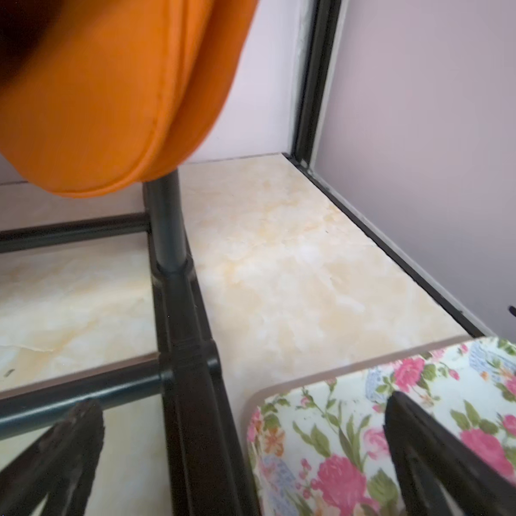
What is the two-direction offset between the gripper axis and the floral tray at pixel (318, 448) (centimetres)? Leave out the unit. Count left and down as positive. (-4.0, +9.2)
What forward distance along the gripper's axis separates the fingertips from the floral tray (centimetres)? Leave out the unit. 4.5
